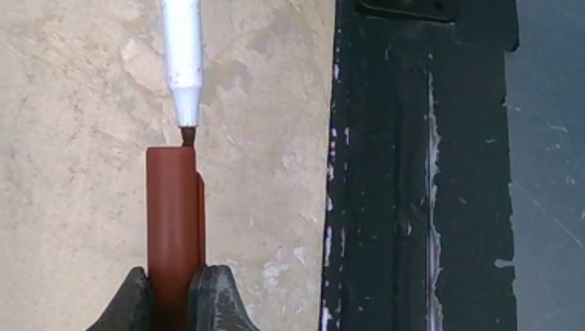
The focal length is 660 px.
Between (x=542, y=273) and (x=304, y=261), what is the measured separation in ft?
0.459

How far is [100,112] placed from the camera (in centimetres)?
38.3

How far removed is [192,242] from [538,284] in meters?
0.307

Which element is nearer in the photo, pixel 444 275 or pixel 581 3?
pixel 444 275

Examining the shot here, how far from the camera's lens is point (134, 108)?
1.274 feet

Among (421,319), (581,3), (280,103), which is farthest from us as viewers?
(581,3)

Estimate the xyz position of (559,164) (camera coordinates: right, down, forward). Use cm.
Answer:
(16.4, 0.0, 42.8)

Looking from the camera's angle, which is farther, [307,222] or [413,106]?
[413,106]

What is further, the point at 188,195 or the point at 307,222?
the point at 307,222

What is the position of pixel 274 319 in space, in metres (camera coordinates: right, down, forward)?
(-0.011, 0.084, 0.362)

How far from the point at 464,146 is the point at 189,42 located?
1.007ft

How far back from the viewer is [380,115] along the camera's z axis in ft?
1.371

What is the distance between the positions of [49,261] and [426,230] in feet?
0.705

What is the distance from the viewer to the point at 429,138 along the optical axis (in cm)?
41.7

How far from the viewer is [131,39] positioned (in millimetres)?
405

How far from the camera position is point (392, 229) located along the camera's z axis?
0.392 metres

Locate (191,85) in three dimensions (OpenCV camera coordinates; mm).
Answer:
(-22, -17, 140)

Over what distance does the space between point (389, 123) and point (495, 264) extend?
0.103 m

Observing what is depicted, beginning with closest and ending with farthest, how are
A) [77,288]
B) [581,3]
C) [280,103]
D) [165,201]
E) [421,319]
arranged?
1. [165,201]
2. [77,288]
3. [421,319]
4. [280,103]
5. [581,3]

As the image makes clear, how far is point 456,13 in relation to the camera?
45.2 cm

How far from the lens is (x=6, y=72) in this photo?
14.92 inches

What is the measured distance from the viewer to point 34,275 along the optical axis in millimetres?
341

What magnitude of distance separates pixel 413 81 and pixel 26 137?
24.1cm
